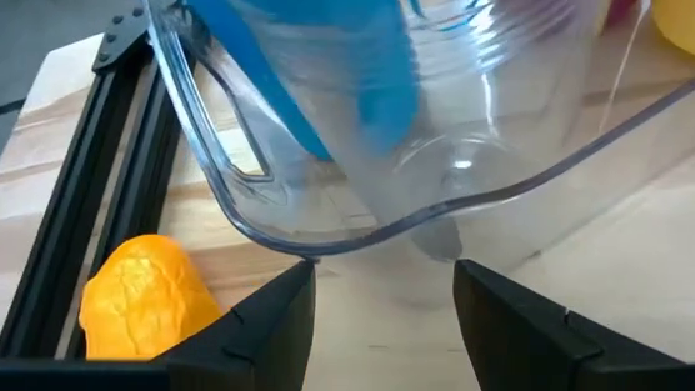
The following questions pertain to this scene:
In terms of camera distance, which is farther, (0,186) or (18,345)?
(0,186)

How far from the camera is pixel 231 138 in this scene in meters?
0.249

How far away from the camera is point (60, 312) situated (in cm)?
23.1

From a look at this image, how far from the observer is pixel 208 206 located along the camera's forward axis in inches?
9.26

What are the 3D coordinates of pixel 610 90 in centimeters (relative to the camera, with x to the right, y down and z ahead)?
(12.1, -4.8, 18.4)

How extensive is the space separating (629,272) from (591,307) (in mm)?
19

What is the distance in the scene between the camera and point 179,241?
0.231 m

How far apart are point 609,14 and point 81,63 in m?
0.404

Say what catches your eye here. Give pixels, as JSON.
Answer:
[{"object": "clear container", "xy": [360, 230]}]

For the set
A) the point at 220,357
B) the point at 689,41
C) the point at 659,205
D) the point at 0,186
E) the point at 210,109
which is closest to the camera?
the point at 220,357

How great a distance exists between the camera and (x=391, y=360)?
164 mm

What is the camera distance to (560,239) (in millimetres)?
163

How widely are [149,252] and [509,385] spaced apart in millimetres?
173

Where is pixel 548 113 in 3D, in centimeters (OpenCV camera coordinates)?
(9.6, -4.0, 19.4)

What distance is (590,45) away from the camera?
0.196 m

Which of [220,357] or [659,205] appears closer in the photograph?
[220,357]

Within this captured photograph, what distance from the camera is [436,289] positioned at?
171mm

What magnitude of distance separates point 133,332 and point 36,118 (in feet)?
0.924
